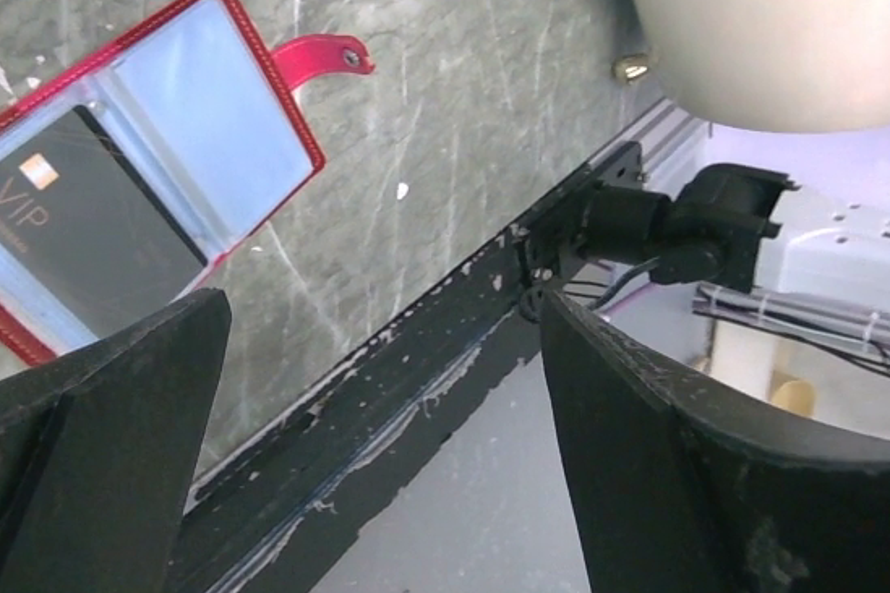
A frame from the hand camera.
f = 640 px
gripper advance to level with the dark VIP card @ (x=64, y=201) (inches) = 2.9
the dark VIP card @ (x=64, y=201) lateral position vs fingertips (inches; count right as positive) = -5.1
